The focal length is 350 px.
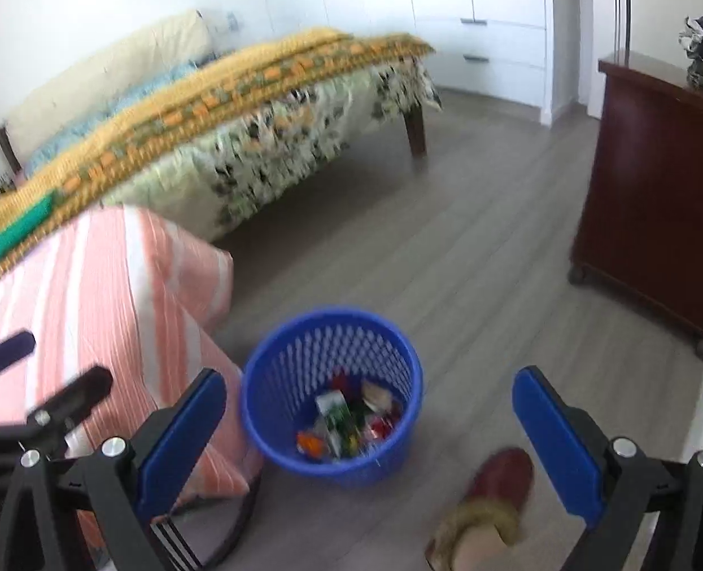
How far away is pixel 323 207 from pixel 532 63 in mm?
1246

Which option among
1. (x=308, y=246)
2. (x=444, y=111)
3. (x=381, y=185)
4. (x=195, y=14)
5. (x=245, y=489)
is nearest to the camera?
(x=245, y=489)

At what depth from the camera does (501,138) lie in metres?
1.263

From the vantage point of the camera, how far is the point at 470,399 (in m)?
0.671

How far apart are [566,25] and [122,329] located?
189.6 centimetres

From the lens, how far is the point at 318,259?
1.007 meters

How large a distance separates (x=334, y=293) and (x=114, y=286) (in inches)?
23.69

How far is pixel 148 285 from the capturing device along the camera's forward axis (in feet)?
1.206

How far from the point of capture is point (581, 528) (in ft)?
1.416

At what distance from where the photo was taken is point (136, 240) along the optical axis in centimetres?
44.4

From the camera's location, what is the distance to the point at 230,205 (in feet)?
2.775

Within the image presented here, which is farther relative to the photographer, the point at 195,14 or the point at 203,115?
the point at 195,14

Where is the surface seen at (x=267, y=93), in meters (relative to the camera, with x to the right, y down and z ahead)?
(-0.221, -0.490, 0.776)

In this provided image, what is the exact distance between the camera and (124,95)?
166.7cm

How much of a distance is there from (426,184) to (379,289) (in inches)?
18.30

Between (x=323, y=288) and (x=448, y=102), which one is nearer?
(x=323, y=288)

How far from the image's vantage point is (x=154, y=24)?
161.2 centimetres

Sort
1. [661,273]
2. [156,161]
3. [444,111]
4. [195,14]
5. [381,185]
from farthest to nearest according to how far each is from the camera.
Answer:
1. [195,14]
2. [444,111]
3. [381,185]
4. [156,161]
5. [661,273]

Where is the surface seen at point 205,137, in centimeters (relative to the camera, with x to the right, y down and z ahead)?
(-35.9, -35.7, 73.7)

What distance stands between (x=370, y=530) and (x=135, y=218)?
706 mm

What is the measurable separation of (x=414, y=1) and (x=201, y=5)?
1.678 meters

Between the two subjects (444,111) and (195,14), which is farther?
(195,14)

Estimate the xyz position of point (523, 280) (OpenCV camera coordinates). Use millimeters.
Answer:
(444, -11, 821)
